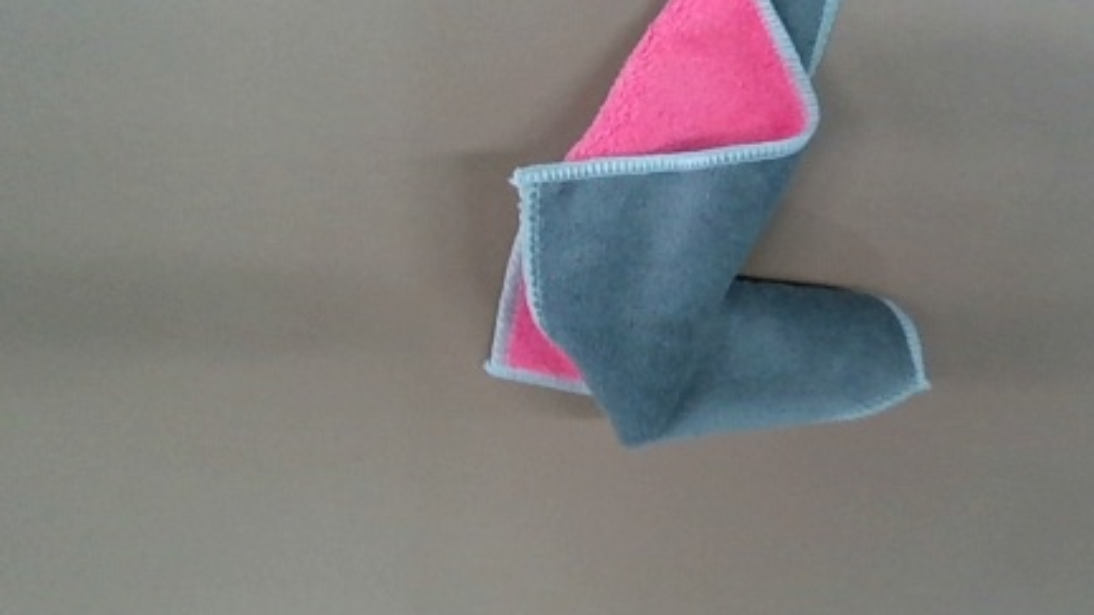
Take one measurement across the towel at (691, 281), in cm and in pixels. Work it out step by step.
True span ≈ 15.0 cm
Opposite edges: (651, 24), (716, 432)
Apparent span = √((716 − 651)² + (432 − 24)²) = 413 px
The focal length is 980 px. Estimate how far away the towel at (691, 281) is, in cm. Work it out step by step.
Distance = focal length × true span / apparent span = 980 × 15.0 / 413 = 35.6 cm
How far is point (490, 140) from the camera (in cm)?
35.6
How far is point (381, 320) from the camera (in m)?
0.380
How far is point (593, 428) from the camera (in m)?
0.407
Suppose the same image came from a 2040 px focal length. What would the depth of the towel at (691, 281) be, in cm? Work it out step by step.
Distance = focal length × true span / apparent span = 2040 × 15.0 / 413 = 74.1 cm
